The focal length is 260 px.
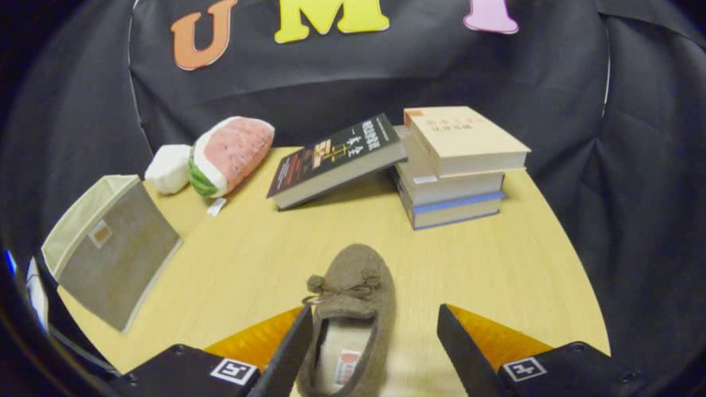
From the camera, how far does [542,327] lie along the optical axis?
191 millimetres

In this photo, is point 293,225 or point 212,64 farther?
point 212,64

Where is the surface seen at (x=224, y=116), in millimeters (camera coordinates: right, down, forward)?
(-471, -332, 793)

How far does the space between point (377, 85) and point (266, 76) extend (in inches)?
13.94

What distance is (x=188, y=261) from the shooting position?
384 millimetres

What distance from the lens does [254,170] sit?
653mm

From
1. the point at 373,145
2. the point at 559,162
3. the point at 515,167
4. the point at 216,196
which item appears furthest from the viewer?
the point at 559,162

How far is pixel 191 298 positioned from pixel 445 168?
45.0cm

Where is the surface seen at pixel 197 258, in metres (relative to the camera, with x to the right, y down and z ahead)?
(-0.285, 0.123, 0.389)

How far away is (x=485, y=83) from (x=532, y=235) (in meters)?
0.527

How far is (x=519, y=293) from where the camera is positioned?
0.802 ft

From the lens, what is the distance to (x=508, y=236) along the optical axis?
33.2cm

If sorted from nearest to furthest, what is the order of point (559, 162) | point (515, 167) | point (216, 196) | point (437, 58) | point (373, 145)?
point (515, 167) → point (373, 145) → point (216, 196) → point (437, 58) → point (559, 162)

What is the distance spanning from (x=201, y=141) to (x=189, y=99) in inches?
19.02

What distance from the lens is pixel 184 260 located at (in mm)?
387

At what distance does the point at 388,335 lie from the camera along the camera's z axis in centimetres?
23.2

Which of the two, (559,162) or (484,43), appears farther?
(559,162)

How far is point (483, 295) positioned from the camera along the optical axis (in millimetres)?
258

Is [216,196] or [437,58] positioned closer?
[216,196]

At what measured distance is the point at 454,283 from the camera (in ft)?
0.934

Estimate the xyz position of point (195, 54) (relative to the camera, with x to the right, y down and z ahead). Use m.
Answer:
(-0.610, -0.599, 0.650)

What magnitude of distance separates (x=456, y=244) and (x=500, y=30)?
67.9 centimetres

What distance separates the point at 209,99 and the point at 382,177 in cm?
73.3
